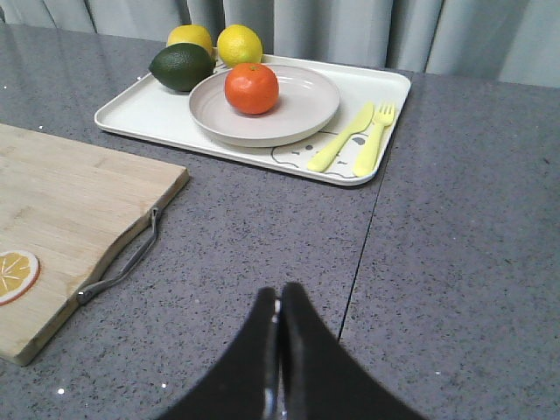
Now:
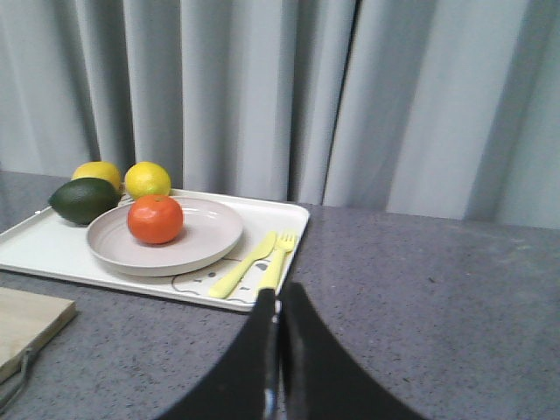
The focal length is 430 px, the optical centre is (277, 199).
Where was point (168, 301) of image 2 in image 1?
[269, 171]
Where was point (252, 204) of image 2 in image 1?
[348, 72]
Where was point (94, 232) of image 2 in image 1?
[195, 101]
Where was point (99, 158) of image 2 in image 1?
[189, 20]
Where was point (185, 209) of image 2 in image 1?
[279, 78]
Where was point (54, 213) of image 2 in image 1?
[155, 80]
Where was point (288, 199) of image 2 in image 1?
[386, 65]
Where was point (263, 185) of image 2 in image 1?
[359, 51]
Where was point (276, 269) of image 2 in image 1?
[374, 145]
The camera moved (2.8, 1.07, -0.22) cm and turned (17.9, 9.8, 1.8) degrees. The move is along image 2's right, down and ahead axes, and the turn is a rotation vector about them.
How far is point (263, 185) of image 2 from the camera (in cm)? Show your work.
Same point in image 1: (359, 51)
Lens distortion: small
Corrected for the turn = (359, 51) rotated by (-17.9, -9.8, -1.8) degrees = (279, 191)
Parallax in x = 279 - 263 = 16 px
Pixels from centre = 279 - 277 = 2 px
Depth = (focal length * move right - pixels from centre * move ahead) / parallax = (430 * 2.8 - 2 * (-0.22)) / 16 = (1204 - (-0.44)) / 16 = 1204.44 / 16 = 75.3 cm
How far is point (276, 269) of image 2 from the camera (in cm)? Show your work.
Same point in image 1: (374, 145)
Lens distortion: small
Corrected for the turn = (374, 145) rotated by (-17.9, -9.8, -1.8) degrees = (299, 279)
Parallax in x = 299 - 276 = 23 px
Pixels from centre = 299 - 277 = 22 px
Depth = (focal length * move right - pixels from centre * move ahead) / parallax = (430 * 2.8 - 22 * (-0.22)) / 23 = (1204 - (-4.84)) / 23 = 1208.84 / 23 = 52.6 cm
